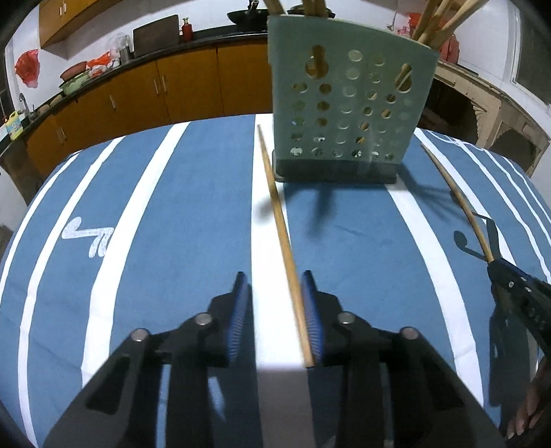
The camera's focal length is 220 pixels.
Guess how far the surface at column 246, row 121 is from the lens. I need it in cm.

About 28.2 cm

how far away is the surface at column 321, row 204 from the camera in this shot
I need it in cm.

About 17.7 cm

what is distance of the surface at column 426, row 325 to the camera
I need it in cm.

About 10.7 cm

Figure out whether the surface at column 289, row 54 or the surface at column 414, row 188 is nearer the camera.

The surface at column 289, row 54

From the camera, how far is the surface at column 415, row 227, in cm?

About 16.1 cm

